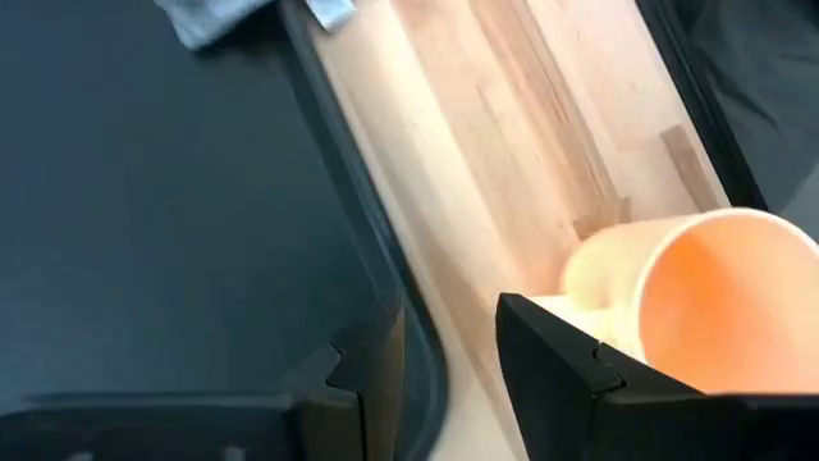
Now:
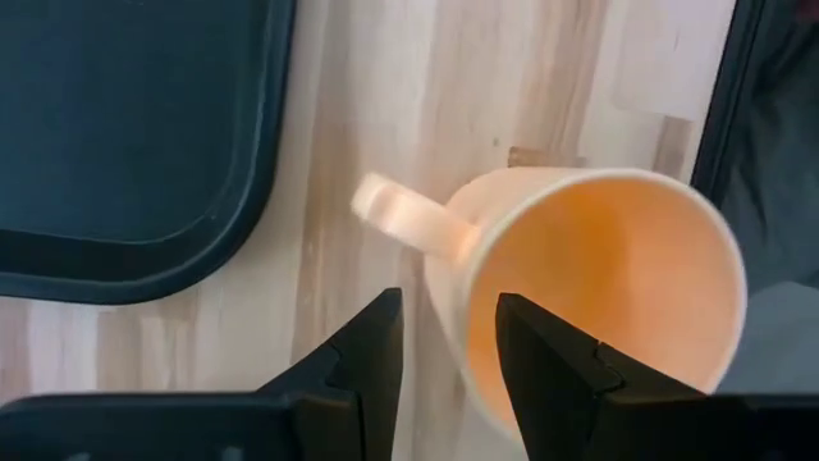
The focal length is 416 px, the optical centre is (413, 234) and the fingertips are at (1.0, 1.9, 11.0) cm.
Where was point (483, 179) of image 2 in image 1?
[581, 258]
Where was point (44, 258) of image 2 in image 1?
out of view
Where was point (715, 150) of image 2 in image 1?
[715, 136]
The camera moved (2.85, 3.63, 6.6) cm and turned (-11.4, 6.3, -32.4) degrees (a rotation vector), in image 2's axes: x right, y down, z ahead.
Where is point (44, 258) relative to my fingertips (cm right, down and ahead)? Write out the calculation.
Match in image 1: out of view, so can't triangulate
Estimated depth ≈ 18.2 cm
Right of the camera ≈ -16.4 cm
Down from the camera ≈ 1.1 cm
Offset = (right, down, depth) - fingertips = (-16.4, 1.1, 18.2) - (1.0, 1.9, 11.0) = (-17.4, -0.8, 7.2) cm
Between the fingers? no
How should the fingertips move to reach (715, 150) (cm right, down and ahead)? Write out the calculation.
Match in image 1: (715, 136)
Lens distortion: small
With the camera's turn undone = (715, 136) rotated by (11.4, -6.3, 32.4) degrees = (685, 221)
Disparity in y = 221 - 150 = 71 px
Pixels from centre = 221 - 234 = -13 px
Depth = (focal length × move down - pixels from centre × move ahead) / disparity = (416 × 3.63 - (-13) × 6.6) / 71 = (1510.08 - (-85.8)) / 71 = 1595.88 / 71 = 22.5 cm
Right of the camera ≈ 16.6 cm
Down from the camera ≈ -4.6 cm
Offset = (right, down, depth) - fingertips = (16.6, -4.6, 22.5) - (1.0, 1.9, 11.0) = (15.6, -6.5, 11.5) cm
Between the fingers? no
